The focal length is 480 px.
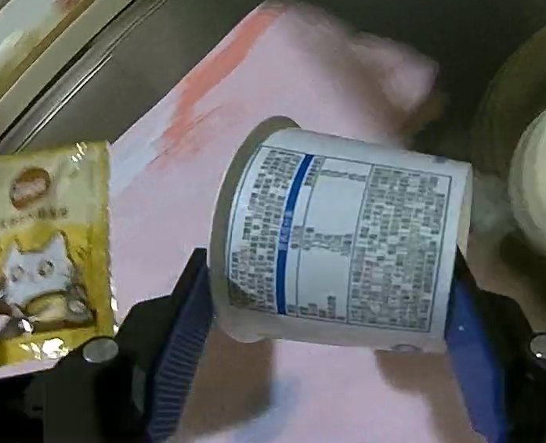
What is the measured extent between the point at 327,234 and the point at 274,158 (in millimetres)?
24

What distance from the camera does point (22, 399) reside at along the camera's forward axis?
0.077 m

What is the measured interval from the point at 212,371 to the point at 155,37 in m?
0.686

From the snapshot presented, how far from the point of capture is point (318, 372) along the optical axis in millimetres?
192

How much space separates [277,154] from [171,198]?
247 millimetres

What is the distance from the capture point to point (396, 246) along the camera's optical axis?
4.11 inches

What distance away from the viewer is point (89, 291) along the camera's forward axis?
166 millimetres

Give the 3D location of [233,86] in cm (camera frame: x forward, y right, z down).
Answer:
(39.7, -3.4, -11.4)

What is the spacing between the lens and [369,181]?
0.110m

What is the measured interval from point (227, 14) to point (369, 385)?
0.766 m

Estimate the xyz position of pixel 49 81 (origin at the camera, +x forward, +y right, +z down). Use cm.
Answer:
(71.8, -37.9, -21.7)

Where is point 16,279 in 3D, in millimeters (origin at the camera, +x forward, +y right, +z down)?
(169, -100, 26)

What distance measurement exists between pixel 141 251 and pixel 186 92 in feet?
0.675

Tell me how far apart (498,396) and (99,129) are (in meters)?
0.814

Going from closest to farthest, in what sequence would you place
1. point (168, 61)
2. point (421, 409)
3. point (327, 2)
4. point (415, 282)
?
point (415, 282) < point (421, 409) < point (327, 2) < point (168, 61)

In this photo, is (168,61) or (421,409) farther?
(168,61)

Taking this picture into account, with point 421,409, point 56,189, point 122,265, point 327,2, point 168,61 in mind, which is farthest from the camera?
point 168,61

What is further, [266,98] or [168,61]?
[168,61]

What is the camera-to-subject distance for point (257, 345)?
0.727 feet

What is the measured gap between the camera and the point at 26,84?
697 mm

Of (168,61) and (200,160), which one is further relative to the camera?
(168,61)

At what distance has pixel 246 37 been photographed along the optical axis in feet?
1.451

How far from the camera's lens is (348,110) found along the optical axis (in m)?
0.268
